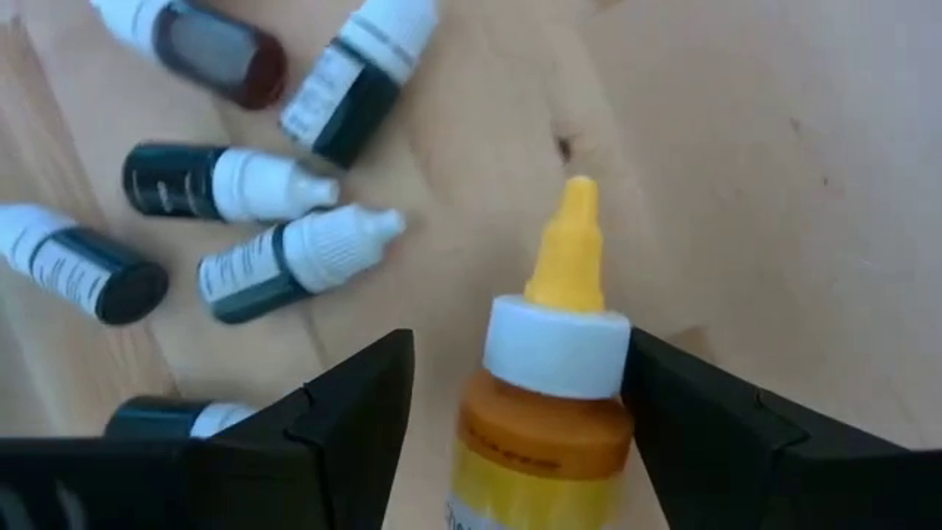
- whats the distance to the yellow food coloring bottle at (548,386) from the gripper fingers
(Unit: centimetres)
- about 2.6 cm
